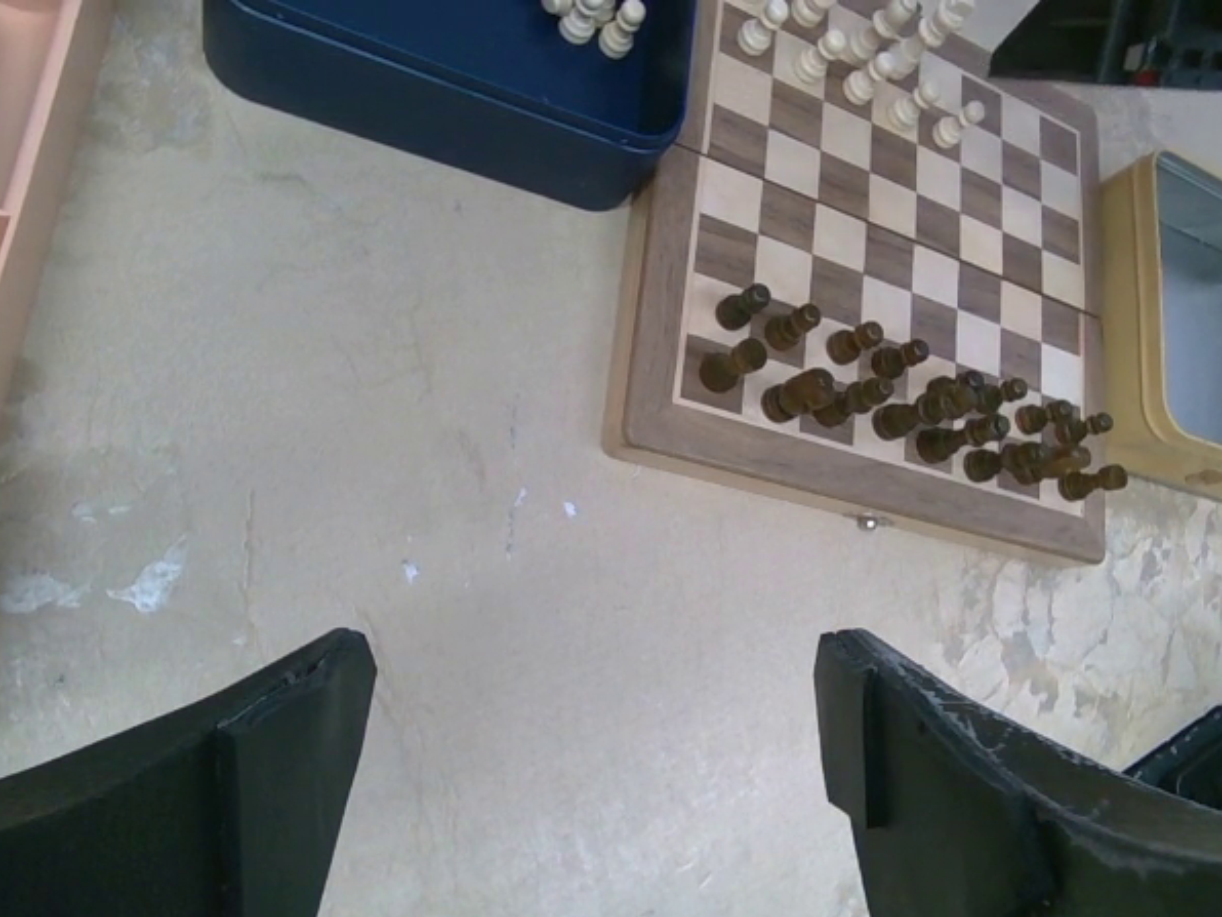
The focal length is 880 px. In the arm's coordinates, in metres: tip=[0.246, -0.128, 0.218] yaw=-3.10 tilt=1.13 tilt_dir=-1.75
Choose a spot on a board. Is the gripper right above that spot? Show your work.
Board: at (802, 200)
Going straight down, the gripper lands at: (397, 690)
Offset right in the picture ≈ 0.168 m
Offset up in the picture ≈ 0.232 m
Picture right, in the arm's axes = (cos(yaw), sin(yaw)) = (cos(-3.10), sin(-3.10)) = (-0.999, -0.042)
Picture up, in the arm's axes = (-sin(yaw), cos(yaw)) = (0.042, -0.999)
Move = offset right · picture right + offset up · picture up = 0.168 · (-0.999, -0.042) + 0.232 · (0.042, -0.999) = (-0.158, -0.239) m
Target = tip + move = (0.246, -0.128) + (-0.158, -0.239) = (0.088, -0.367) m
Length of the move = √((-0.158)² + (-0.239)²) = 0.287 m
Lined up (within 0.02 m)? 0.287 ≥ 0.02, so no
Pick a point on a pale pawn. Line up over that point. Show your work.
Pale pawn: at (815, 60)
Going straight down, the gripper lands at: (397, 690)
Offset right in the picture ≈ 0.175 m
Offset up in the picture ≈ 0.310 m
Picture right, in the arm's axes = (cos(yaw), sin(yaw)) = (cos(-3.10), sin(-3.10)) = (-0.999, -0.042)
Picture up, in the arm's axes = (-sin(yaw), cos(yaw)) = (0.042, -0.999)
Move = offset right · picture right + offset up · picture up = 0.175 · (-0.999, -0.042) + 0.310 · (0.042, -0.999) = (-0.162, -0.317) m
Target = tip + move = (0.246, -0.128) + (-0.162, -0.317) = (0.084, -0.445) m
Length of the move = √((-0.162)² + (-0.317)²) = 0.356 m
Lined up before moving (within 0.02 m)? 0.356 ≥ 0.02, so no
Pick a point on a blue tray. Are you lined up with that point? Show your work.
Blue tray: at (447, 76)
Going straight down, the gripper lands at: (397, 690)
Offset right in the picture ≈ -0.009 m, after correcting for the viewing angle (in raw pixels, the point is right of the landing spot)
Offset up in the picture ≈ 0.219 m
Picture right, in the arm's axes = (cos(yaw), sin(yaw)) = (cos(-3.10), sin(-3.10)) = (-0.999, -0.042)
Picture up, in the arm's axes = (-sin(yaw), cos(yaw)) = (0.042, -0.999)
Move = offset right · picture right + offset up · picture up = -0.009 · (-0.999, -0.042) + 0.219 · (0.042, -0.999) = (0.018, -0.218) m
Target = tip + move = (0.246, -0.128) + (0.018, -0.218) = (0.264, -0.346) m
Length of the move = √(0.018² + (-0.218)²) = 0.219 m
Lined up (within 0.02 m)? 0.219 ≥ 0.02, so no
